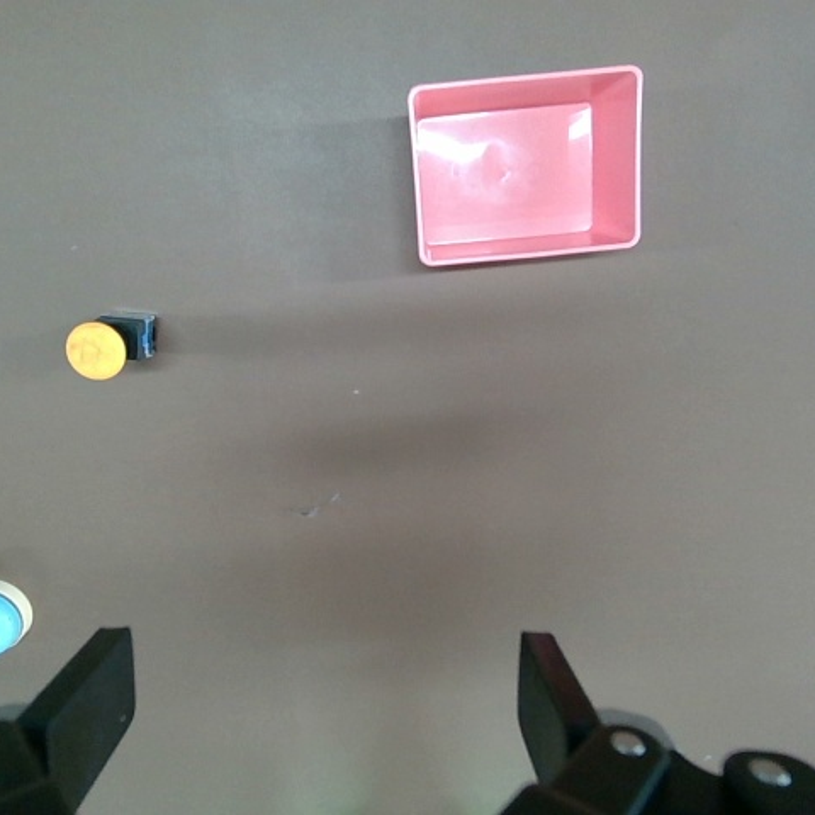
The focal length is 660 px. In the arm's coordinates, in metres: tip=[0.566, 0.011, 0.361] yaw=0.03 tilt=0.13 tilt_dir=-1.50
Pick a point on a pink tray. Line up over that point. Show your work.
Pink tray: at (525, 160)
Where the gripper would land: (354, 372)
Error right in the image ≈ 0.127 m
Error up in the image ≈ 0.155 m
Image right, in the arm's axes = (cos(yaw), sin(yaw)) = (cos(0.03), sin(0.03)) = (1.000, 0.030)
Image up, in the arm's axes = (-sin(yaw), cos(yaw)) = (-0.030, 1.000)
Move = error right × image right + error up × image up = 0.127 × (1.000, 0.030) + 0.155 × (-0.030, 1.000) = (0.122, 0.159) m
New position = tip + move = (0.566, 0.011) + (0.122, 0.159) = (0.688, 0.170) m
Distance to move = √(0.122² + 0.159²) = 0.200 m
Lined up to begin with (within 0.02 m)? 0.200 ≥ 0.02, so no
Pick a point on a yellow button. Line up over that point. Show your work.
Yellow button: at (94, 343)
Where the gripper would land: (354, 372)
Error right in the image ≈ -0.168 m
Error up in the image ≈ 0.036 m
Image right, in the arm's axes = (cos(yaw), sin(yaw)) = (cos(0.03), sin(0.03)) = (1.000, 0.030)
Image up, in the arm's axes = (-sin(yaw), cos(yaw)) = (-0.030, 1.000)
Move = error right × image right + error up × image up = -0.168 × (1.000, 0.030) + 0.036 × (-0.030, 1.000) = (-0.169, 0.031) m
New position = tip + move = (0.566, 0.011) + (-0.169, 0.031) = (0.397, 0.042) m
Distance to move = √((-0.169)² + 0.031²) = 0.172 m
Lined up to begin with (within 0.02 m)? 0.172 ≥ 0.02, so no
